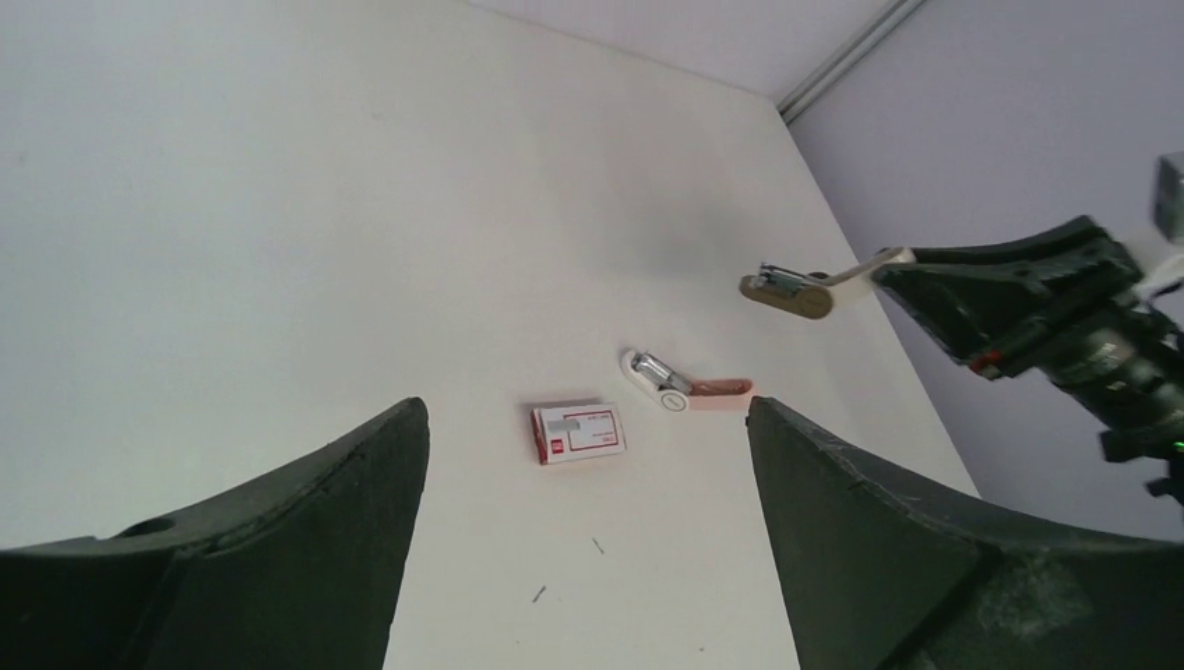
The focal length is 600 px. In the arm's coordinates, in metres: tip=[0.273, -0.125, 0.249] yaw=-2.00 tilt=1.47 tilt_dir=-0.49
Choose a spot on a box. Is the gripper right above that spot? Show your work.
Box: pixel (577, 432)
Spot straight below the gripper: (352, 580)
Error right in the picture: about 0.130 m
Error up in the picture: about 0.112 m
Picture right, in the arm's axes = (cos(yaw), sin(yaw)) = (cos(-2.00), sin(-2.00)) = (-0.416, -0.909)
Picture up, in the arm's axes = (-sin(yaw), cos(yaw)) = (0.909, -0.416)
Move = error right * picture right + error up * picture up = 0.130 * (-0.416, -0.909) + 0.112 * (0.909, -0.416) = (0.048, -0.165) m
Target = tip + move = (0.273, -0.125) + (0.048, -0.165) = (0.321, -0.290) m
Distance to move = sqrt(0.048^2 + (-0.165)^2) = 0.172 m
Lined up (within 0.02 m)? 0.172 >= 0.02, so no
